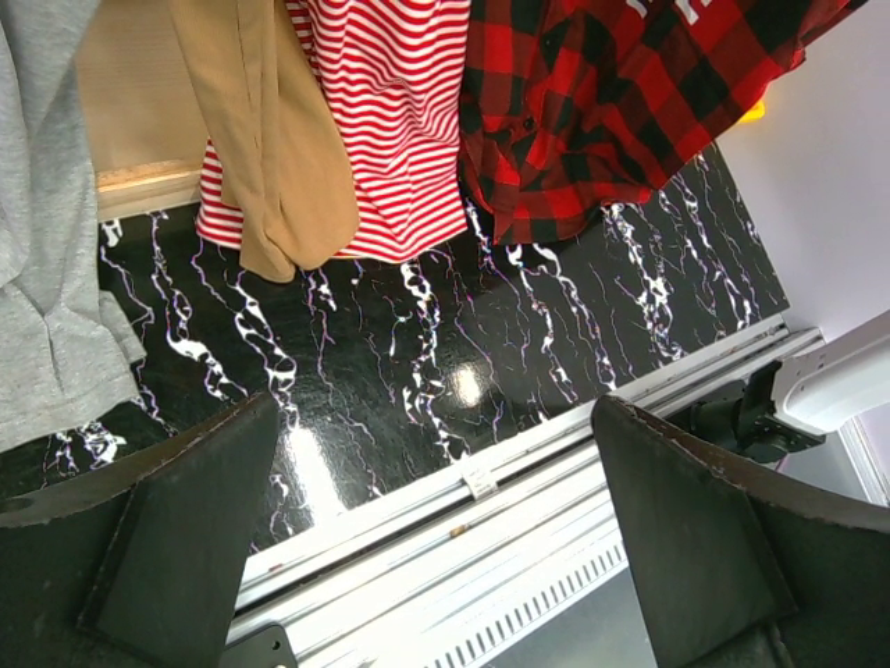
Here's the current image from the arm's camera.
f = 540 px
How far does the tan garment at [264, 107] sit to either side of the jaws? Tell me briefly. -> Maybe 12 centimeters left.
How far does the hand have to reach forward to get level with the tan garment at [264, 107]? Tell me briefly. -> 27 centimeters in the pointing direction.
